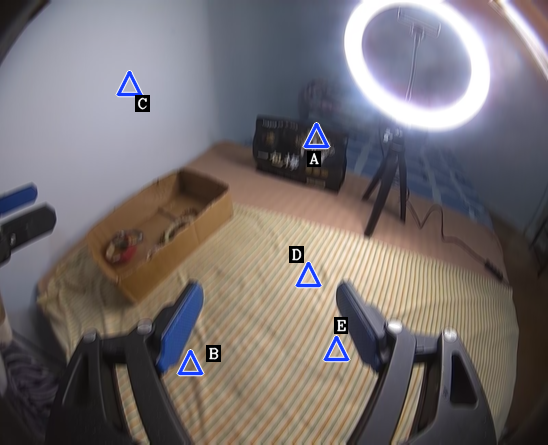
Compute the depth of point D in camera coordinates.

Around 304 millimetres

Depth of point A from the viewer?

Around 423 millimetres

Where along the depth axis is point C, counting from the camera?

Around 334 millimetres

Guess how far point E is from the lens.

Around 217 millimetres

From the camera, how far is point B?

Around 204 millimetres

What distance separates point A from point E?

Around 405 millimetres

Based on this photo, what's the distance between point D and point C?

Around 577 millimetres

